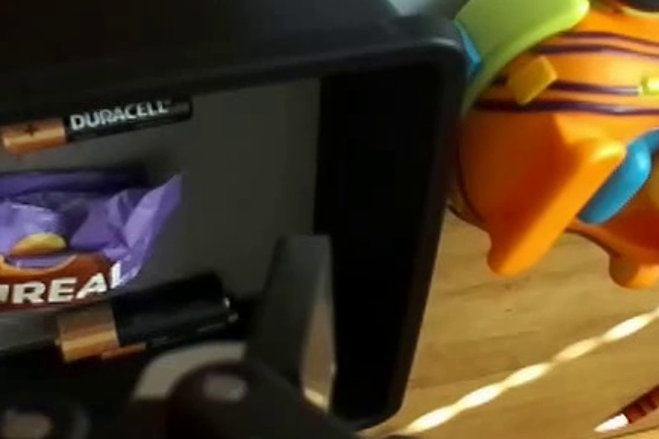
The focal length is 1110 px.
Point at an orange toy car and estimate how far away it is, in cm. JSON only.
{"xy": [652, 108], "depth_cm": 26.3}
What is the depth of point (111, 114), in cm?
25.8
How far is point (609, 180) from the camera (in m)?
0.273
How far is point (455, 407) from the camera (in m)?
0.489
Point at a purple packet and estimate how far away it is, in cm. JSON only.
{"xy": [18, 241], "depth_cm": 26.6}
